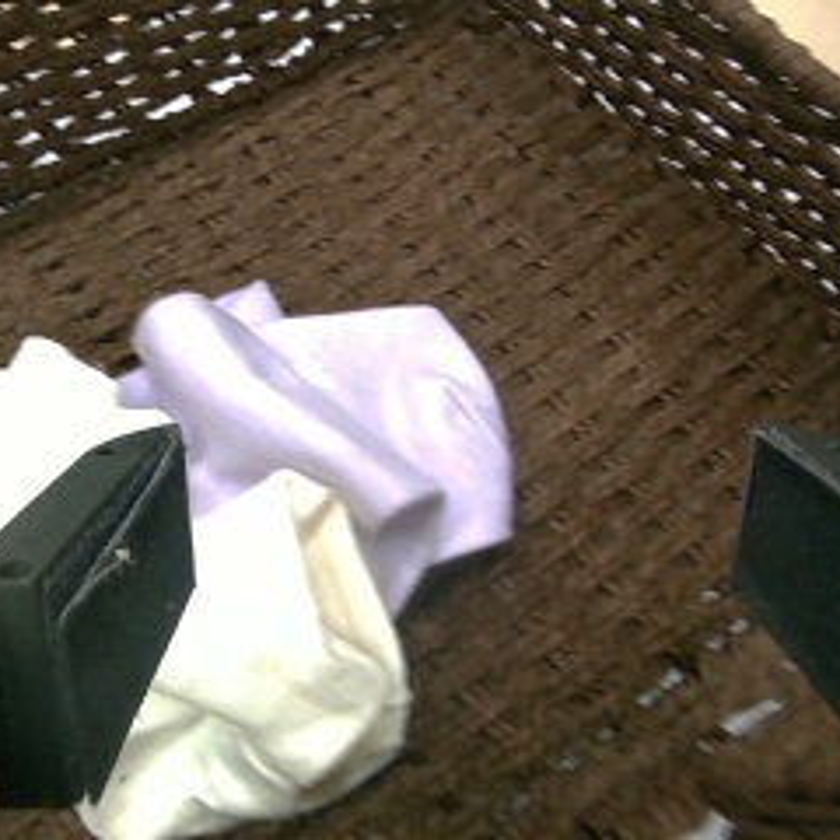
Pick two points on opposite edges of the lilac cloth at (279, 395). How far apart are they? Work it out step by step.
True size ≈ 10.6 cm
Endpoints: (137, 325), (507, 507)
Size in the image = √((507 − 137)² + (507 − 325)²) = 412 px
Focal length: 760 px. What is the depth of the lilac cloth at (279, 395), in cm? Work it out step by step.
Depth = focal length × true size ÷ size in the image = 760 × 10.6 ÷ 412 = 19.6 cm
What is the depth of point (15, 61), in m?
0.22
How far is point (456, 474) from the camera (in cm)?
20.0
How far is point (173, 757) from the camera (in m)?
0.16
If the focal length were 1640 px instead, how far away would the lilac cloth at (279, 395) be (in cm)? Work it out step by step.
Depth = focal length × true size ÷ size in the image = 1640 × 10.6 ÷ 412 = 42.2 cm
